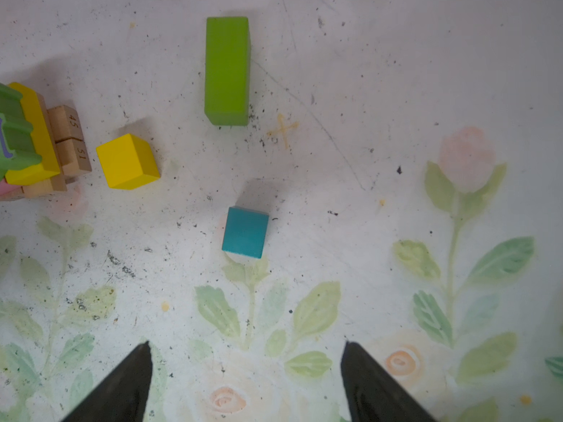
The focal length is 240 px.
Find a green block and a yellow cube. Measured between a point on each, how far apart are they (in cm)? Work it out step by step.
Green block: pixel (228, 45), depth ≈ 16.6 cm
Yellow cube: pixel (125, 155), depth ≈ 17.8 cm
Gap across the image ≈ 10.2 cm
Depth gap = 17.8 − 16.6 = 1.2 cm
Total distance = √(gap across the image² + depth gap²) = √(10.2² + 1.2²) = 10.3 cm
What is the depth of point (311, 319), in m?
0.204
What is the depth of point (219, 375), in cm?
21.4
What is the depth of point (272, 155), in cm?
19.8
